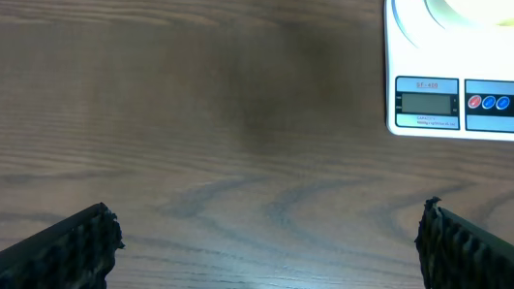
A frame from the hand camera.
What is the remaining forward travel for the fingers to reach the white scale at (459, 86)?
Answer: Approx. 24.2 cm
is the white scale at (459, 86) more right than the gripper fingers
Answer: Yes
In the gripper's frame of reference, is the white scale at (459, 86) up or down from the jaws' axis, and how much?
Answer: 4.7 cm down
